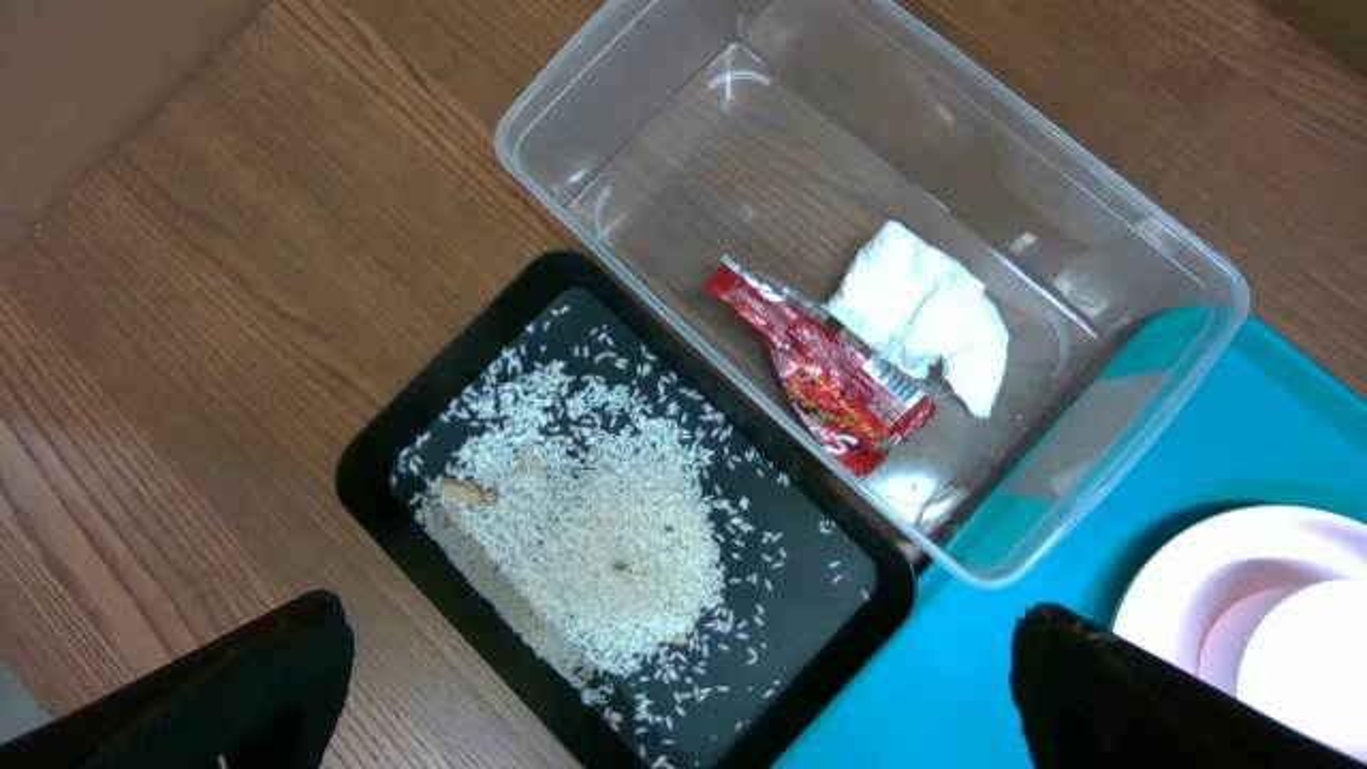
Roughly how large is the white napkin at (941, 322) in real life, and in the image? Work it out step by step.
Real span ≈ 9.8 cm
Edges: (853, 265), (1005, 363)
Span in pixels = √((1005 − 853)² + (363 − 265)²) = 181 px
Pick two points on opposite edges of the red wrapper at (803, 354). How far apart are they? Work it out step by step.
Real span ≈ 13.2 cm
Edges: (714, 275), (901, 441)
Span in pixels = √((901 − 714)² + (441 − 275)²) = 250 px
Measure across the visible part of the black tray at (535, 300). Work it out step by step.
Real span ≈ 28.5 cm
Edges: (442, 353), (806, 722)
Span in pixels = √((806 − 442)² + (722 − 353)²) = 518 px
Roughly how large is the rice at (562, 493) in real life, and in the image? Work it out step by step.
Real span ≈ 19.0 cm
Edges: (462, 393), (694, 624)
Span in pixels = √((694 − 462)² + (624 − 393)²) = 327 px
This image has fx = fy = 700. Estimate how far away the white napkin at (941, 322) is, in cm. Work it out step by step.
Distance = focal length × real span ÷ span in pixels = 700 × 9.8 ÷ 181 = 37.9 cm
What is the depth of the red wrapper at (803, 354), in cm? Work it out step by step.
Distance = focal length × real span ÷ span in pixels = 700 × 13.2 ÷ 250 = 37.0 cm
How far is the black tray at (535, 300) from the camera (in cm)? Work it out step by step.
Distance = focal length × real span ÷ span in pixels = 700 × 28.5 ÷ 518 = 38.5 cm
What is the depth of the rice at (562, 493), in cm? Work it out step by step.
Distance = focal length × real span ÷ span in pixels = 700 × 19.0 ÷ 327 = 40.7 cm
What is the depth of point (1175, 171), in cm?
41.5
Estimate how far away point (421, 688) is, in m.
0.39
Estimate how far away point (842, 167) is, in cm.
42.4
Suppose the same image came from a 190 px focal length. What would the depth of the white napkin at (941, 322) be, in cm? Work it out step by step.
Distance = focal length × real span ÷ span in pixels = 190 × 9.8 ÷ 181 = 10.3 cm
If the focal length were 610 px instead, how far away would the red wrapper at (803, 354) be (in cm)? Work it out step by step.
Distance = focal length × real span ÷ span in pixels = 610 × 13.2 ÷ 250 = 32.2 cm
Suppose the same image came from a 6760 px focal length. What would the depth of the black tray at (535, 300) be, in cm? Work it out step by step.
Distance = focal length × real span ÷ span in pixels = 6760 × 28.5 ÷ 518 = 371.9 cm
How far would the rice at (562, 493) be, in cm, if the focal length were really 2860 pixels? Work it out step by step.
Distance = focal length × real span ÷ span in pixels = 2860 × 19.0 ÷ 327 = 166.2 cm
